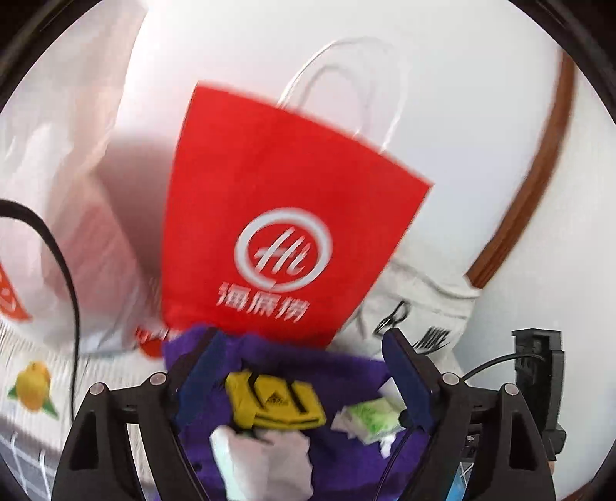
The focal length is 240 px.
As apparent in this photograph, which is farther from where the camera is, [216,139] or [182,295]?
[182,295]

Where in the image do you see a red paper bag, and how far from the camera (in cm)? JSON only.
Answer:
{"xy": [285, 200], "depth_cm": 18.5}

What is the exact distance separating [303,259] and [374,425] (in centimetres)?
20.4

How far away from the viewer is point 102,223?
0.460ft

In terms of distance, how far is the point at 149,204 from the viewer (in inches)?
10.29

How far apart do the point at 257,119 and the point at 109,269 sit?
6.99 inches

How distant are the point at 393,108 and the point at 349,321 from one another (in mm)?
319

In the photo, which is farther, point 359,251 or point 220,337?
point 359,251

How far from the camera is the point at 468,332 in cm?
57.7

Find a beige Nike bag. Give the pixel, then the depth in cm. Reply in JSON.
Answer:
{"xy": [420, 305], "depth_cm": 32.6}

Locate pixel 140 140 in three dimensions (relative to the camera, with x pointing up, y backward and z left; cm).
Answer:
(15.5, -20.7, 20.0)

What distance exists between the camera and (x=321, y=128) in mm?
156

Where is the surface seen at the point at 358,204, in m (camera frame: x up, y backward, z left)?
(0.055, -0.197, -0.048)

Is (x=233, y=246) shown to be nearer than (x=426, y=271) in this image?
Yes

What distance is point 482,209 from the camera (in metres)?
0.44

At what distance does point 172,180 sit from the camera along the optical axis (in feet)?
0.53

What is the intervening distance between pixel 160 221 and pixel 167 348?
17.0cm

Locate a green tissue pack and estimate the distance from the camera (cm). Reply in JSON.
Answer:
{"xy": [372, 418], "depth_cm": 22.5}

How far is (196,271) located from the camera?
0.21m

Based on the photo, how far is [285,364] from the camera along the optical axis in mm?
277
